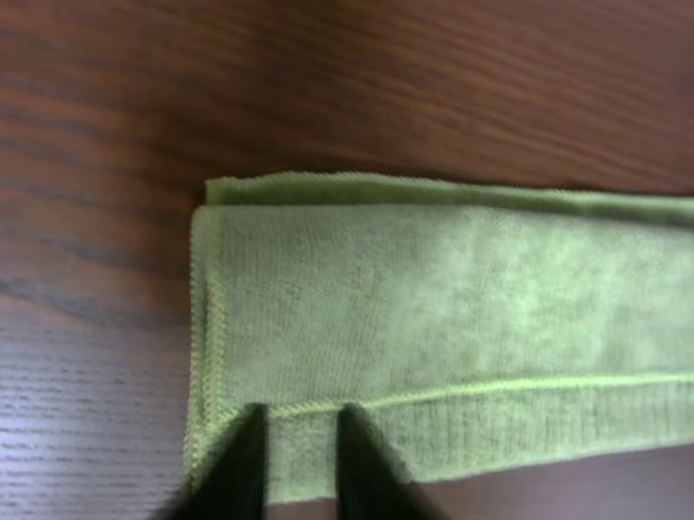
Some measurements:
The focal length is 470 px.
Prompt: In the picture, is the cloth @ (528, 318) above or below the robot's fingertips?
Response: above

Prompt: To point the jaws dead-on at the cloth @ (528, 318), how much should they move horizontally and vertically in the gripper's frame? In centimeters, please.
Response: 10.0cm to the right, 3.9cm down

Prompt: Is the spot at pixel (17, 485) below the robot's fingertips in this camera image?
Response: yes

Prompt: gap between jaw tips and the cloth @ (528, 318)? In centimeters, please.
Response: around 14.7cm

